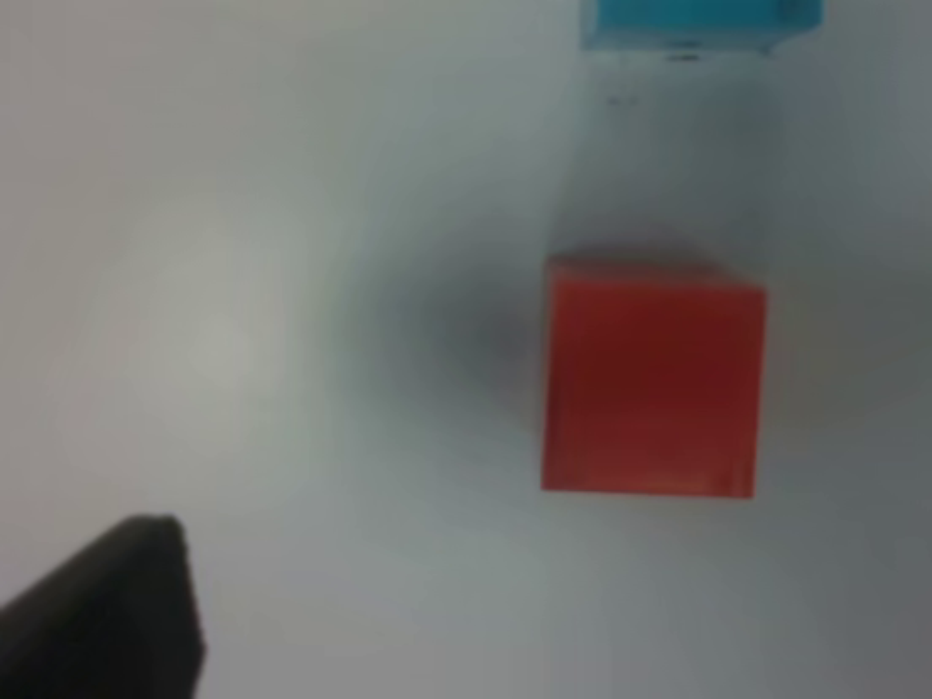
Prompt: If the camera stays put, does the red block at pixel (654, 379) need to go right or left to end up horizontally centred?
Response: Left.

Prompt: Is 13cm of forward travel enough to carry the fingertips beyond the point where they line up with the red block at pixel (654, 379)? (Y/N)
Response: Y.

